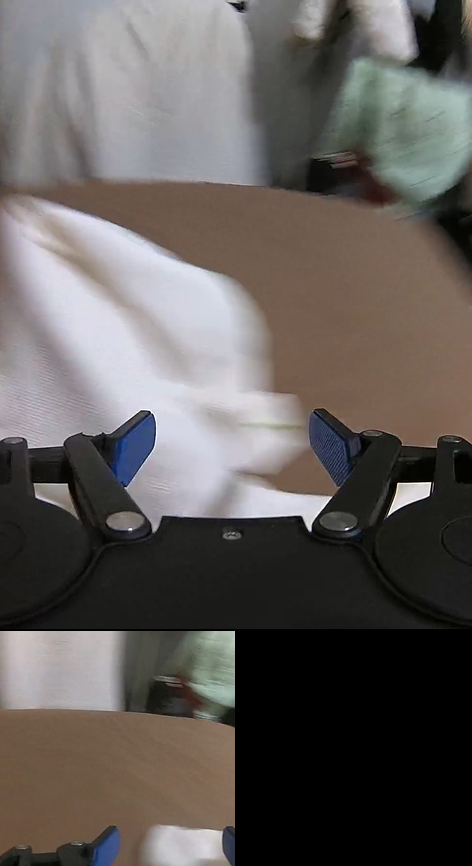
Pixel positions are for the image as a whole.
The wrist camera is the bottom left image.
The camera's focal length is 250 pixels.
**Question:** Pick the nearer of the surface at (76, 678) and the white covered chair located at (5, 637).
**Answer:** The white covered chair located at (5, 637).

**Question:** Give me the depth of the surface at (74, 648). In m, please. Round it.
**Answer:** 0.92 metres.

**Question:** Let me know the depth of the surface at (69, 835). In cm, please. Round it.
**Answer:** 36 centimetres.

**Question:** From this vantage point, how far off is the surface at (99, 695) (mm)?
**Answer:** 1031 millimetres.

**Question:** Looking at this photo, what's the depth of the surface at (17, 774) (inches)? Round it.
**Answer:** 18 inches.

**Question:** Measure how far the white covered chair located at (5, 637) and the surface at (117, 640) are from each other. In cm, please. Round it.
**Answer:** 43 centimetres.

